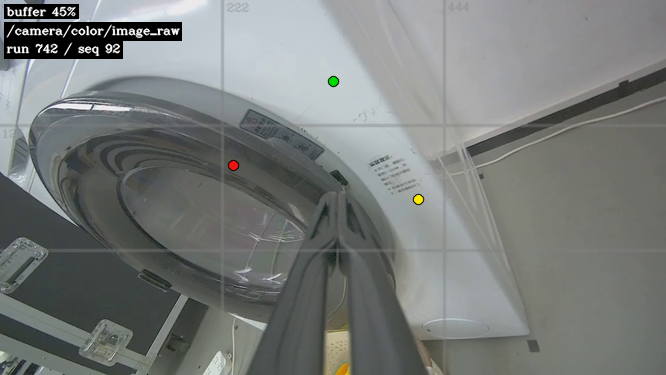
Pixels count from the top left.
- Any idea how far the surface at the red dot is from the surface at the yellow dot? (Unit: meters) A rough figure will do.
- 0.17 m
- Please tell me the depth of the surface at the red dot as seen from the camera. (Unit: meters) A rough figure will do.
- 0.19 m
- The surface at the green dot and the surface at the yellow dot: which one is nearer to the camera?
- the surface at the green dot
